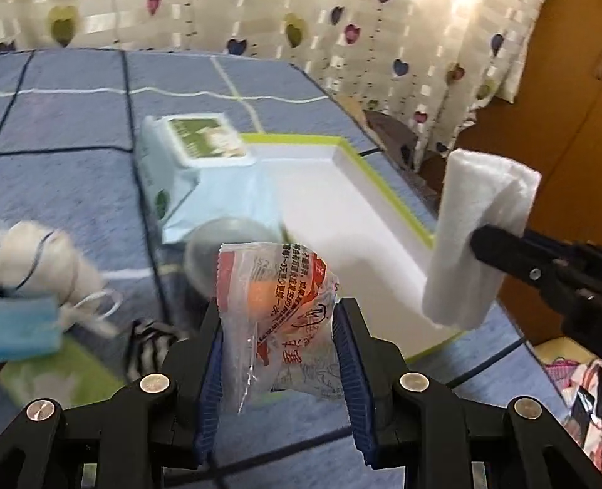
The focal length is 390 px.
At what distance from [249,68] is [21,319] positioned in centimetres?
51.6

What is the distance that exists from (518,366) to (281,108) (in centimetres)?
41.0

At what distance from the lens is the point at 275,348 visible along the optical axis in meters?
0.11

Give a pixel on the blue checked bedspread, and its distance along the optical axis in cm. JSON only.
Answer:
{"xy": [31, 118], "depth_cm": 31.2}

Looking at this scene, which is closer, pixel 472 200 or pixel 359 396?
pixel 359 396

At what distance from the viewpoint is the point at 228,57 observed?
562 mm

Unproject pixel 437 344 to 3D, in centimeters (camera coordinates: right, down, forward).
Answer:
(10.7, 7.9, 28.2)

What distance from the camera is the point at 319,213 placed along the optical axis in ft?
1.16

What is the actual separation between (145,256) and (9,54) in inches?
16.89

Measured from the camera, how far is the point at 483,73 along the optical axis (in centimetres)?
78.2

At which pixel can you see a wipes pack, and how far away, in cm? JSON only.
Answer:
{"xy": [200, 166], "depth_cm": 24.6}

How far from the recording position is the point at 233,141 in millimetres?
284

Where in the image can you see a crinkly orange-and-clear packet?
[278,324]

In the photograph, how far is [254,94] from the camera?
49.1cm

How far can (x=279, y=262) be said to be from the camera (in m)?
0.11

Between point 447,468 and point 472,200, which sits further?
point 472,200

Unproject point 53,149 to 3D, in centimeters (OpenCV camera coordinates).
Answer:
(-22.6, -8.3, 29.2)

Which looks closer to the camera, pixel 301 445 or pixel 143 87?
pixel 301 445

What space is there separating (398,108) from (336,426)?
869mm

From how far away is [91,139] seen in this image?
1.046ft
